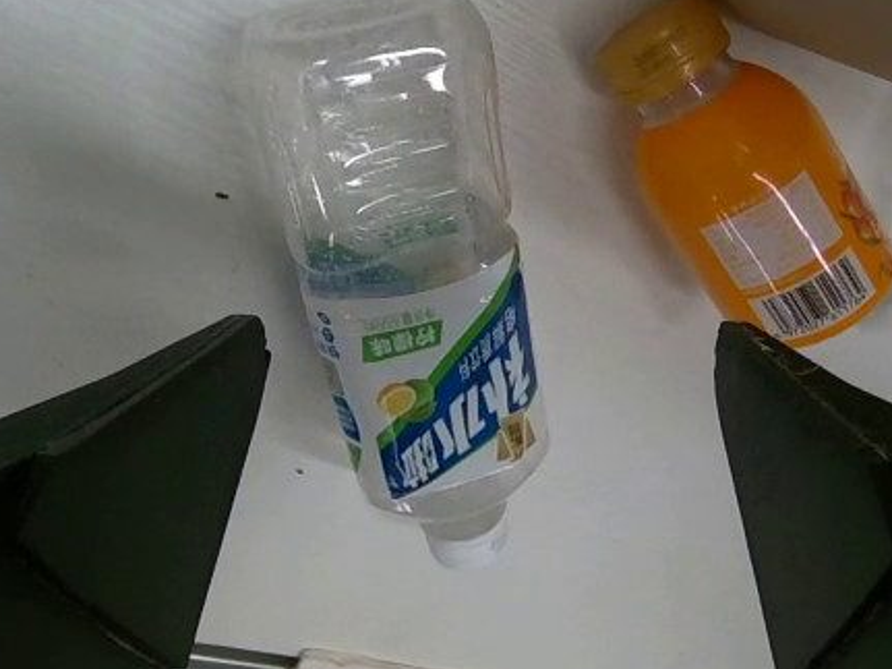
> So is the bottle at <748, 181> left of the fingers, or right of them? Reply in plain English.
Aligning the TCP with the bottle at <748, 181> requires a shift to the right.
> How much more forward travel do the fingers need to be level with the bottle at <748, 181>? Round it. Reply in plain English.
Measured along the approach axis, the fingertips are short of the bottle at <748, 181> by 9 centimetres.
